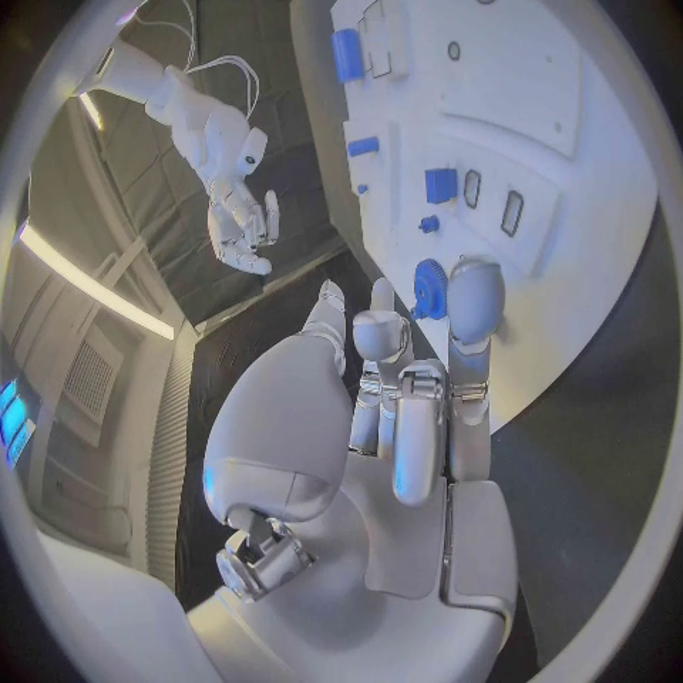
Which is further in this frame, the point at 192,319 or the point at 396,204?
the point at 192,319

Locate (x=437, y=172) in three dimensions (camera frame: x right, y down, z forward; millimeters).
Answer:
(69, -103, 115)

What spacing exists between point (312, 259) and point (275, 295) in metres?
0.35

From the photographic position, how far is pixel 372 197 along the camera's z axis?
27.0 cm

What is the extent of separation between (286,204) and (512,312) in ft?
4.15

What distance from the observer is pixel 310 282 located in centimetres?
122.0

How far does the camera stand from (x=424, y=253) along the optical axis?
0.22m

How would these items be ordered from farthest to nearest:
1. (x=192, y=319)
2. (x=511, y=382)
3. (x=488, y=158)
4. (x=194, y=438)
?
(x=192, y=319)
(x=194, y=438)
(x=511, y=382)
(x=488, y=158)

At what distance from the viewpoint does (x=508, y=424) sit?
0.485ft

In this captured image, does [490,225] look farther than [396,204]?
No

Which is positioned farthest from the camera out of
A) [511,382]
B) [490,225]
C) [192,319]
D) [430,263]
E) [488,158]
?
[192,319]

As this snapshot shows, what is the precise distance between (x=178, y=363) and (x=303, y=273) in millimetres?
1229

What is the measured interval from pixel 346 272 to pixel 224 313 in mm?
922

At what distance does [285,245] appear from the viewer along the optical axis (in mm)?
1224

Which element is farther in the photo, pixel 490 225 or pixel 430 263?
pixel 430 263

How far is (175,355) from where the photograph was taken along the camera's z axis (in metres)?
1.34

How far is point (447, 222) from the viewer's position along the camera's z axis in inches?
6.21

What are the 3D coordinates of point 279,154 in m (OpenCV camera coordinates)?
(-0.362, -0.828, 0.838)

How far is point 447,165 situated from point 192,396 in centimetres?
144.3

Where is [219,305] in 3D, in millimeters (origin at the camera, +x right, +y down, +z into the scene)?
(-899, -218, 1206)

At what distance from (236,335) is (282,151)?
93.1 centimetres

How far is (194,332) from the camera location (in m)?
1.38

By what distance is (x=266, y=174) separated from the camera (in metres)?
0.88
